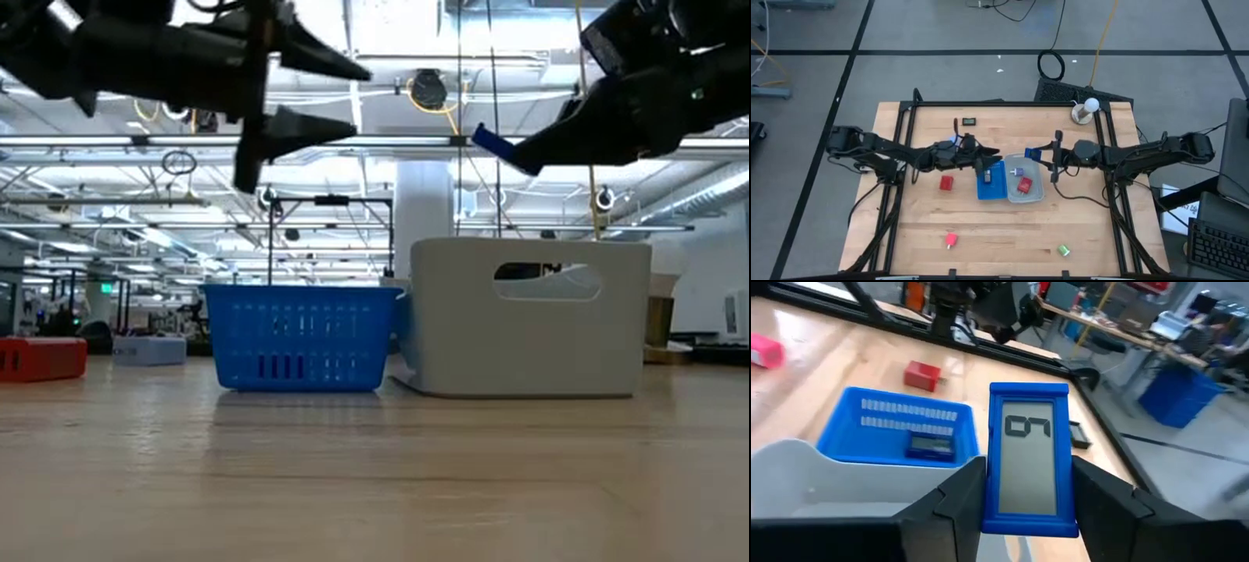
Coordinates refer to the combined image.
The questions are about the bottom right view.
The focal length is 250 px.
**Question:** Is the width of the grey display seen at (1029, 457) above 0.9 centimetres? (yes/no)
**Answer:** Yes

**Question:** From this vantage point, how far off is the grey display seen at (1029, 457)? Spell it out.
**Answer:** Ten centimetres

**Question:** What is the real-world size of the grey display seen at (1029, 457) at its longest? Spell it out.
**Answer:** Four centimetres

